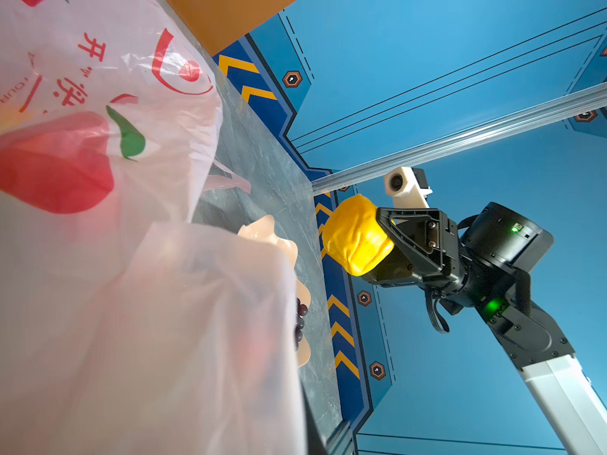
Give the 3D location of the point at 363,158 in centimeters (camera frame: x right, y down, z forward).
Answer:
(20.4, -22.7, 91.3)

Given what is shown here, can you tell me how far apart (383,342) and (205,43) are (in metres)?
0.86

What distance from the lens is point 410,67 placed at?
0.61m

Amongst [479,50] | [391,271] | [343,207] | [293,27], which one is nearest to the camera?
[343,207]

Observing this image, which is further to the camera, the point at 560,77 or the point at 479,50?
the point at 560,77

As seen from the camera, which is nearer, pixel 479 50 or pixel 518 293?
pixel 518 293

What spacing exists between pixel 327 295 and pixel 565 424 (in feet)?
2.05

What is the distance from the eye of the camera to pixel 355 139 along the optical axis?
817 millimetres

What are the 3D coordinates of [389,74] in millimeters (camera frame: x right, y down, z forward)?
(199, -339, 616)

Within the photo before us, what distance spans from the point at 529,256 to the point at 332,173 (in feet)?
2.35

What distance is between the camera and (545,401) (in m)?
0.32

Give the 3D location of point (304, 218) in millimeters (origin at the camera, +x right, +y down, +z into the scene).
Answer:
(-2, -28, 792)

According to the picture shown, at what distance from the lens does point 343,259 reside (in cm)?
27.1

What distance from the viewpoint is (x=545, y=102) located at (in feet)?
2.55

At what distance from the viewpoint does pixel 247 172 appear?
0.52m

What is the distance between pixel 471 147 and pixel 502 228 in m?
0.67

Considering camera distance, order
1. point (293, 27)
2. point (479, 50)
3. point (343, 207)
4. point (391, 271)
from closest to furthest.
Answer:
point (343, 207)
point (391, 271)
point (293, 27)
point (479, 50)

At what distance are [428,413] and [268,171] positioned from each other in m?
0.74

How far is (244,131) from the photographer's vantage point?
1.783 feet

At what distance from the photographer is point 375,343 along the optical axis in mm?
814

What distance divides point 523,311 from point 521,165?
0.68m

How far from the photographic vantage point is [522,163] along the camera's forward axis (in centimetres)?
80.2

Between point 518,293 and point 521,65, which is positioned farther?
point 521,65
